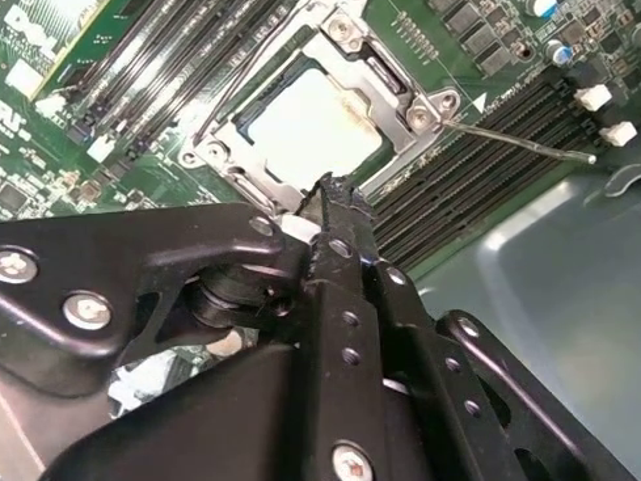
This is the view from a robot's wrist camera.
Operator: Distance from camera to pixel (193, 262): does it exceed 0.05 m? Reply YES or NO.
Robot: YES
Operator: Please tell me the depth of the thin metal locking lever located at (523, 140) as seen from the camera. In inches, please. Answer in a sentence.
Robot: The range from the camera to the thin metal locking lever located at (523, 140) is 8.5 in.
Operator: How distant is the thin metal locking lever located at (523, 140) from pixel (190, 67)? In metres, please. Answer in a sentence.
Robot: distance from pixel (190, 67) to the thin metal locking lever located at (523, 140) is roughly 0.136 m
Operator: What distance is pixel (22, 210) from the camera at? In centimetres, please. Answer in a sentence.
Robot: Pixel (22, 210) sits 23.2 cm from the camera.
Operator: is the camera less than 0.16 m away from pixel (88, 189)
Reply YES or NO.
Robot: NO
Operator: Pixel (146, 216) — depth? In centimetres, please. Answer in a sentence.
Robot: Looking through the camera, pixel (146, 216) is about 9.4 cm away.
